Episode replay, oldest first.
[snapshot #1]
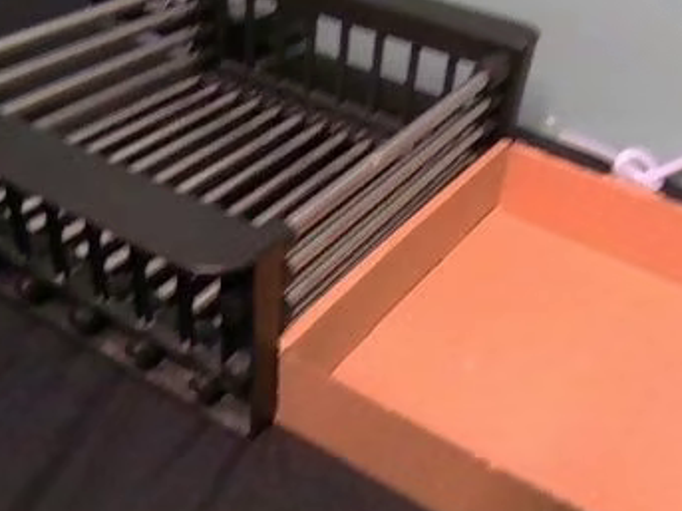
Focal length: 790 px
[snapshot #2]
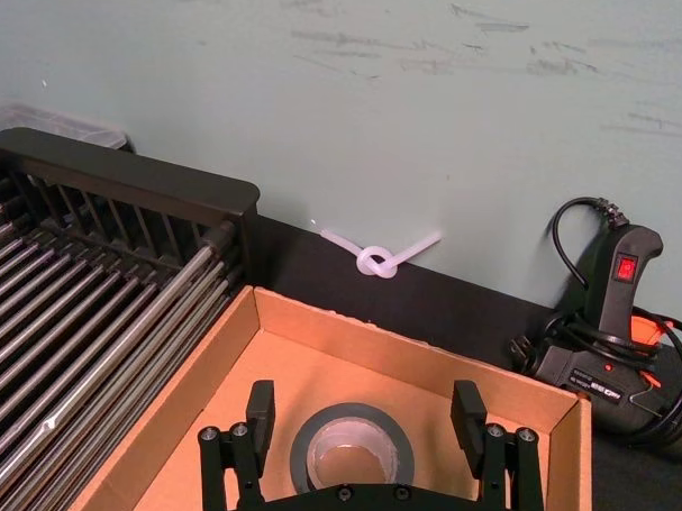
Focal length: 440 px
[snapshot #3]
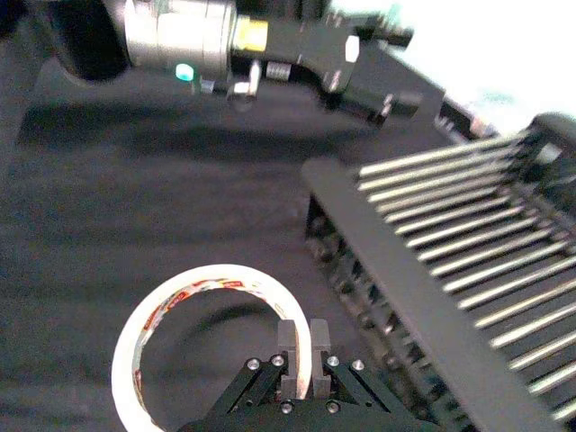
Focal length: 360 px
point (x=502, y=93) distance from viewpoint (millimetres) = 437
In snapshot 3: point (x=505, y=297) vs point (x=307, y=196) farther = point (x=307, y=196)
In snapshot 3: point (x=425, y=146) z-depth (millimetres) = 425
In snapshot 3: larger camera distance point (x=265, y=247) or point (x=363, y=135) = point (x=363, y=135)
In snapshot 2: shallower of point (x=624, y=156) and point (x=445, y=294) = point (x=624, y=156)
